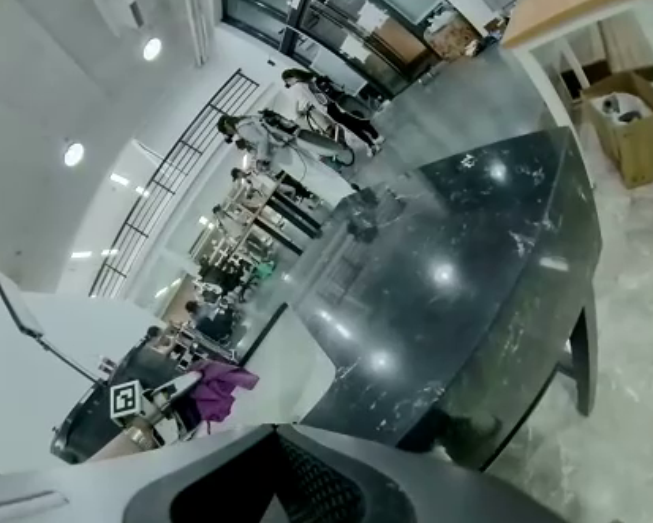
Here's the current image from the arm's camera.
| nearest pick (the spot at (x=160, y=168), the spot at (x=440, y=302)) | spot at (x=440, y=302) |
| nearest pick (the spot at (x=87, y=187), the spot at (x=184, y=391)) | spot at (x=184, y=391) |
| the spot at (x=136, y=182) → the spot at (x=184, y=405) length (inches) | 255.5 |
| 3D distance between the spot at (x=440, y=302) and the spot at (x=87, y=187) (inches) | 270.0 |
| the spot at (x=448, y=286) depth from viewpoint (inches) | 7.0 |
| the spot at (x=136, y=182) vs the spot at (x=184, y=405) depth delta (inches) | 171.3 |
